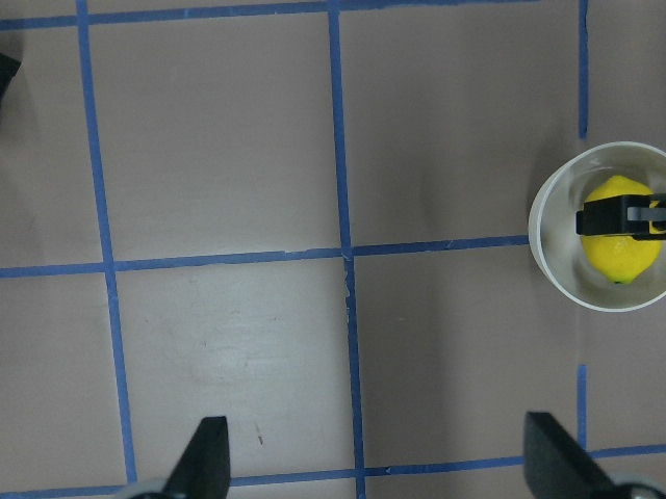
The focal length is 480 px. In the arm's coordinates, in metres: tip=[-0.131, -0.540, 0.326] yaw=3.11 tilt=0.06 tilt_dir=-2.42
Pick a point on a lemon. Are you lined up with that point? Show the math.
Lemon: at (620, 257)
Spot straight below the gripper: (336, 284)
Error right in the picture ≈ 0.253 m
Error up in the picture ≈ 0.027 m
Picture right, in the arm's axes = (cos(yaw), sin(yaw)) = (cos(3.11), sin(3.11)) = (-1.000, 0.032)
Picture up, in the arm's axes = (-sin(yaw), cos(yaw)) = (-0.032, -1.000)
Move = error right × picture right + error up × picture up = 0.253 × (-1.000, 0.032) + 0.027 × (-0.032, -1.000) = (-0.254, -0.019) m
Target = tip + move = (-0.131, -0.540) + (-0.254, -0.019) = (-0.385, -0.559) m
Length of the move = √((-0.254)² + (-0.019)²) = 0.255 m
Lined up (within 0.02 m)? 0.255 ≥ 0.02, so no
